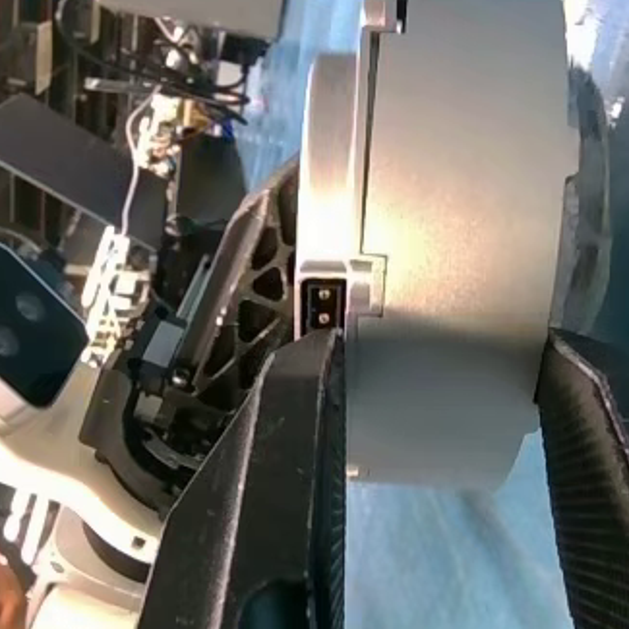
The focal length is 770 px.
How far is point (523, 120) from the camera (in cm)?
9.0
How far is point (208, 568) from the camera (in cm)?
6.3
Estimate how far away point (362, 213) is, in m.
0.090
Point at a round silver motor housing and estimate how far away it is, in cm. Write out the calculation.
Location: (442, 144)
Edges: (298, 201), (560, 227)
Apparent size = √((560 − 298)² + (227 − 201)²) = 263 px
Real size ≈ 3.3 cm
Depth = focal length × real size ÷ apparent size = 770 × 3.3 ÷ 263 = 9.7 cm
